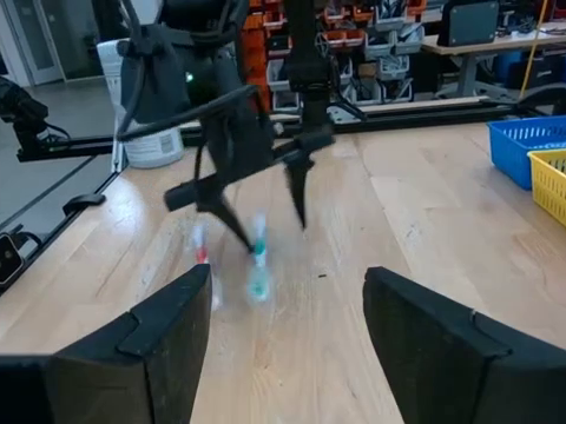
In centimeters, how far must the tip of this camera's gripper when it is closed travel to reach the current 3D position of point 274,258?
28.9

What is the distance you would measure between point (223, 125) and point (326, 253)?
0.171m

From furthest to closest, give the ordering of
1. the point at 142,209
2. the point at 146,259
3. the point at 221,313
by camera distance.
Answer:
1. the point at 142,209
2. the point at 146,259
3. the point at 221,313

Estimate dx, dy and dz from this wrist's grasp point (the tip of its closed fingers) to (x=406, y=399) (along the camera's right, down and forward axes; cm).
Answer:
(2.6, 2.2, -2.5)

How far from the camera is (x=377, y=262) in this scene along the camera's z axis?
0.380 metres

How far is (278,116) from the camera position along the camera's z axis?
788mm

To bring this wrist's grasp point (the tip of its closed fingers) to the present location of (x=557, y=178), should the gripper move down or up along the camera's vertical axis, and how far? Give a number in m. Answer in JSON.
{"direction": "up", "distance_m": 0.053}

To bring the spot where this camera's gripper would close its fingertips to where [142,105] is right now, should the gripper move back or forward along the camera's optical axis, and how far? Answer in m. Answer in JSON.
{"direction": "forward", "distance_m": 0.168}

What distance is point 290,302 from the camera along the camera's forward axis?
1.110 ft

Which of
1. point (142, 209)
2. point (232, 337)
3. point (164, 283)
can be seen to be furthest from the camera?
point (142, 209)

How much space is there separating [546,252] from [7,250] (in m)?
0.540

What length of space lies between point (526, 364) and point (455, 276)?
321 millimetres

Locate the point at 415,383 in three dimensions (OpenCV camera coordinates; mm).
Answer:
(27, 35, 81)

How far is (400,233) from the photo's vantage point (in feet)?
1.383

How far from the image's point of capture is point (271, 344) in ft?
0.973

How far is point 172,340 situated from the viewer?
0.068 m

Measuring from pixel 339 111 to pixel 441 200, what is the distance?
350 mm

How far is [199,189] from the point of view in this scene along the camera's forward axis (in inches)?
14.57

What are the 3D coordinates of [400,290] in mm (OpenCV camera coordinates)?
(26, 18, 89)

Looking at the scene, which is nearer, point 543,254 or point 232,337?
point 232,337

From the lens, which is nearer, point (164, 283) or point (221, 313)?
point (221, 313)

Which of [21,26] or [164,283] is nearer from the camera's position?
[164,283]

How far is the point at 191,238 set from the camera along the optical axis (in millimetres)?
443

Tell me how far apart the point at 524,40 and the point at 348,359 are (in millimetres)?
2283

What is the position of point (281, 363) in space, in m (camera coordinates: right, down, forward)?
(-0.002, 0.112, 0.281)

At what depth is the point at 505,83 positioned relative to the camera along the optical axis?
3.594 metres

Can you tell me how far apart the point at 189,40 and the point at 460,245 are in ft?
1.040
